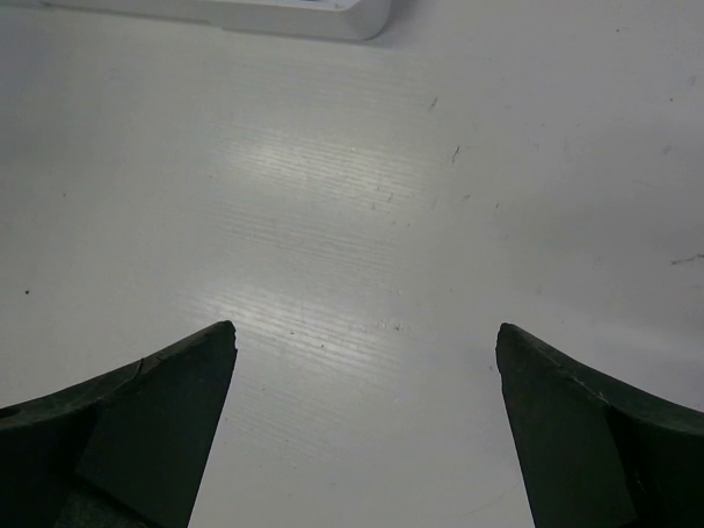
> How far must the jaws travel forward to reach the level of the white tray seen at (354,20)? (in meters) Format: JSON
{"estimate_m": 0.220}
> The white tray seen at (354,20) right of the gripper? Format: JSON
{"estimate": false}
